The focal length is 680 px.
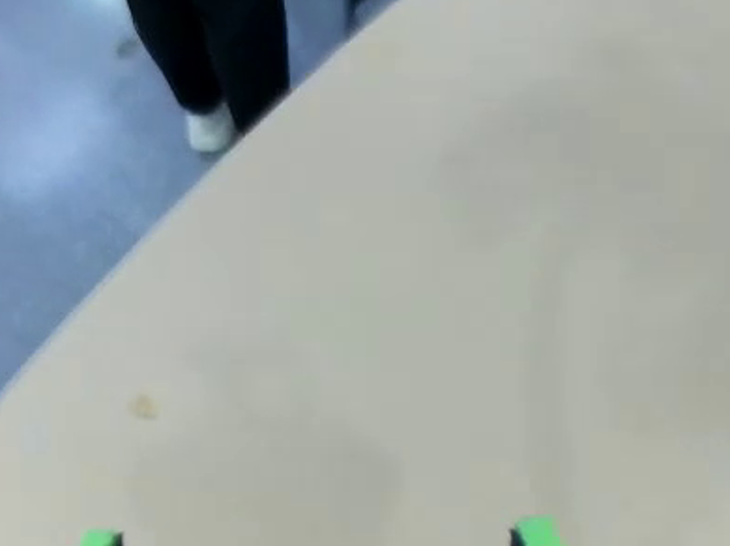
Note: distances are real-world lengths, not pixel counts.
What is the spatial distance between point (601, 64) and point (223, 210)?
0.32m

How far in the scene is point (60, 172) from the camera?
5.734 feet

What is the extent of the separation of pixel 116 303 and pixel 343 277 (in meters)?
0.17

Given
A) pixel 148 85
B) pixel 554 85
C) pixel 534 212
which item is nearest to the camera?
pixel 534 212

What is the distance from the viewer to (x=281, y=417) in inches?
16.64

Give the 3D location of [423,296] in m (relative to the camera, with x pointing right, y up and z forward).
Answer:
(0.039, -0.015, 0.444)

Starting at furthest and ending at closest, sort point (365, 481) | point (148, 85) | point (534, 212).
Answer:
point (148, 85), point (534, 212), point (365, 481)

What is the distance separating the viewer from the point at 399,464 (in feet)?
1.31

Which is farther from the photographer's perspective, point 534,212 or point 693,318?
point 534,212

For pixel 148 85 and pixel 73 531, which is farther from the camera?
pixel 148 85

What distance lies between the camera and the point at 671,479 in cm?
37.0

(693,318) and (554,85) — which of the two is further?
(554,85)

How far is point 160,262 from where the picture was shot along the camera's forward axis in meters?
0.49

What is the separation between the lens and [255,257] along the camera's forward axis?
1.561 feet

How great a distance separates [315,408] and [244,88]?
1.01 metres

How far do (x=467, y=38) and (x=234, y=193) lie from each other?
0.751 feet

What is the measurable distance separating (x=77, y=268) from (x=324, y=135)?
128.4cm

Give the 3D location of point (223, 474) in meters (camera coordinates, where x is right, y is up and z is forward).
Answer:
(-0.089, -0.127, 0.412)

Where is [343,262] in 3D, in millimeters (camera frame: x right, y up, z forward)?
(-15, 7, 463)

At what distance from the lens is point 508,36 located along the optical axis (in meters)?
0.53

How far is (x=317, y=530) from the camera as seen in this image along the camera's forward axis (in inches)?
15.29

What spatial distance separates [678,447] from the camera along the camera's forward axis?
37.7 cm

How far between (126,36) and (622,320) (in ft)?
6.37
